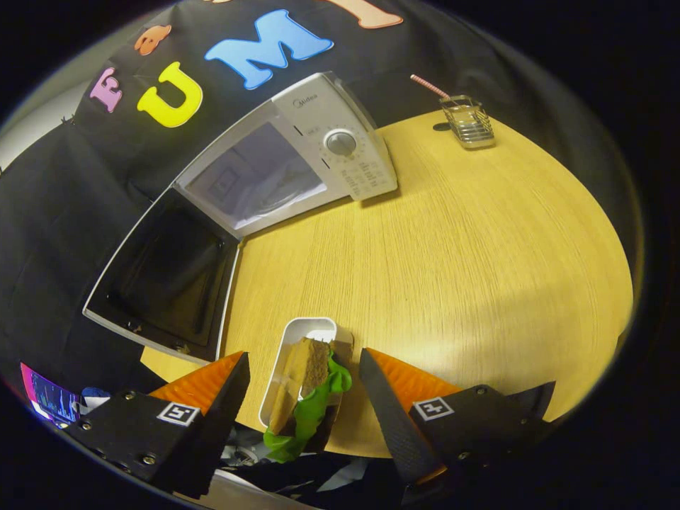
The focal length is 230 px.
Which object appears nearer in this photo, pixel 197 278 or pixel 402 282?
pixel 402 282

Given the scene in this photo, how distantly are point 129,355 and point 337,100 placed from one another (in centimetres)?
126.9

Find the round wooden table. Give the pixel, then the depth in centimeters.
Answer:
(467, 248), 25.8 centimeters

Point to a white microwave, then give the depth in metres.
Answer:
[339,134], 0.271 metres

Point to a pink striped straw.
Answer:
[429, 86]

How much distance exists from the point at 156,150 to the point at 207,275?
0.838 meters

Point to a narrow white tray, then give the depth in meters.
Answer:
(307, 329), 0.277 meters

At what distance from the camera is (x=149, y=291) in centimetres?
25.4

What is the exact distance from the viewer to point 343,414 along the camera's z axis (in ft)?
0.664

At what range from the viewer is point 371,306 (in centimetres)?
28.2

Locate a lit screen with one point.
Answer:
(49, 400)

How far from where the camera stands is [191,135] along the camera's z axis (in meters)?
0.657

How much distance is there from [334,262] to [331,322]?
12.8 cm

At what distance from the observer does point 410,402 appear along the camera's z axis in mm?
79

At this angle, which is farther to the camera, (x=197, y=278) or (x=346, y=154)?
(x=197, y=278)

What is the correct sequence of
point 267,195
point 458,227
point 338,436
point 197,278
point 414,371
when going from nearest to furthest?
point 414,371
point 338,436
point 458,227
point 197,278
point 267,195

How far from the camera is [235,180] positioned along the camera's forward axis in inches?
15.56

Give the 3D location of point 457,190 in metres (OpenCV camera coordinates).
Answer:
(0.185, -0.114, 0.313)

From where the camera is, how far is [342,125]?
0.259m

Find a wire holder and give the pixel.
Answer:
[467, 122]

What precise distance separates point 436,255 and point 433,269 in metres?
0.022

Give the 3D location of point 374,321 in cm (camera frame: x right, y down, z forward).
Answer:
(4.4, 9.2, 26.9)

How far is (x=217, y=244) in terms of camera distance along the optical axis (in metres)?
0.448
